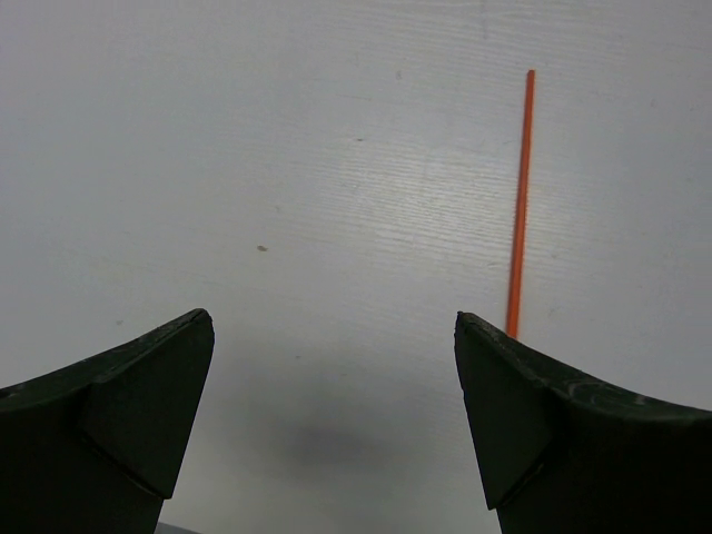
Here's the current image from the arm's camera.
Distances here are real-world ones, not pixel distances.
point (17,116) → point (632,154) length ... 44.2 centimeters
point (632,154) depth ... 27.9 centimeters
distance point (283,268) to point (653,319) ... 24.3 centimeters
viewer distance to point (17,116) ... 33.0 centimeters
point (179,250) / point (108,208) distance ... 6.5 centimeters
